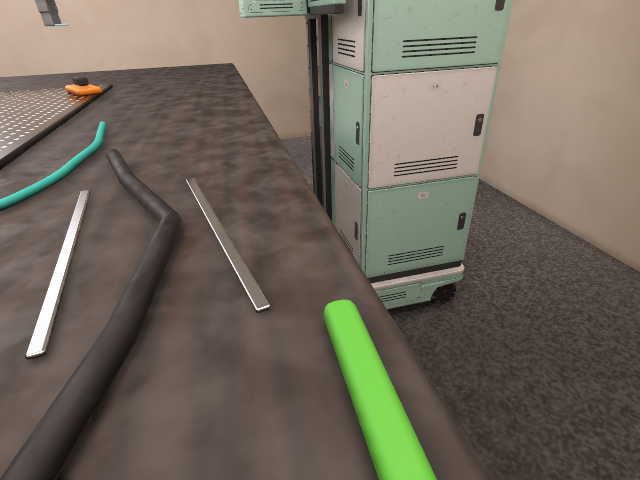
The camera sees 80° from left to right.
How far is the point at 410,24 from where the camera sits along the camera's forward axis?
34.43 inches

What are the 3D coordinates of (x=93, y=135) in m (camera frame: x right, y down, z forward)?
(-0.411, -0.190, 0.688)

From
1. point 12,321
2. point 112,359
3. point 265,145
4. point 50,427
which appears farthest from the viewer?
point 265,145

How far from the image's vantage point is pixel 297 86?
3148 mm

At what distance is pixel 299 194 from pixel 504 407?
36.74 inches

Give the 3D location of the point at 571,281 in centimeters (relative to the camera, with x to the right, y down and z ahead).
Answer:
(98.0, 16.2, 147.7)

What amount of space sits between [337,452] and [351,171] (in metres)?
0.999

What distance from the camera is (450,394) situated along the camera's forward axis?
1061 millimetres

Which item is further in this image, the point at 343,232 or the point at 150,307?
the point at 343,232

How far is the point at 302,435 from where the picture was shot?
0.183 meters

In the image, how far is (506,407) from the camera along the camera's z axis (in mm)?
1020

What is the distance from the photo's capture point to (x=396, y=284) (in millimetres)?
1251

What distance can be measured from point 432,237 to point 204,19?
2.530 metres

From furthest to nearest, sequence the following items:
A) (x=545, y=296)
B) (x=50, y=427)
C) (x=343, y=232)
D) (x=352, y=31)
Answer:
(x=545, y=296)
(x=343, y=232)
(x=352, y=31)
(x=50, y=427)

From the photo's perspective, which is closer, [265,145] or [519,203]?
[265,145]

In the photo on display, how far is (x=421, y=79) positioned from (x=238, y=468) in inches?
38.06

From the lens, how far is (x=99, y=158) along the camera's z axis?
1.870 ft

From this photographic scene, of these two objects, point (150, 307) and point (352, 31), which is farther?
point (352, 31)

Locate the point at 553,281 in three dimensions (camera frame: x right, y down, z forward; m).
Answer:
(0.912, 0.162, 1.481)

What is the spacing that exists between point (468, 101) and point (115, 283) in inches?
38.81

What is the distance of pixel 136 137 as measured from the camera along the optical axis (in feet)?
2.187

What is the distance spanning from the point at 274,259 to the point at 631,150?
173.7 centimetres

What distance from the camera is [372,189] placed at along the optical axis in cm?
106.7
